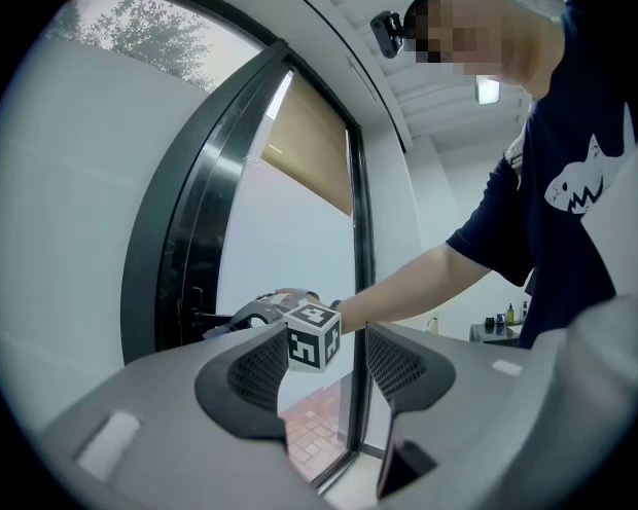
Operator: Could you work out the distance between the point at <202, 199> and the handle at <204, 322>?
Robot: 26.0 cm.
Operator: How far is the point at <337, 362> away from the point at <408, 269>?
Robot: 57.8 cm.
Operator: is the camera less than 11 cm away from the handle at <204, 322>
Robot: No.
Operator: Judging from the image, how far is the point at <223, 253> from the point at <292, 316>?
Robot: 27.5 cm.
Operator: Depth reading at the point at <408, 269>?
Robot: 26.1 cm.
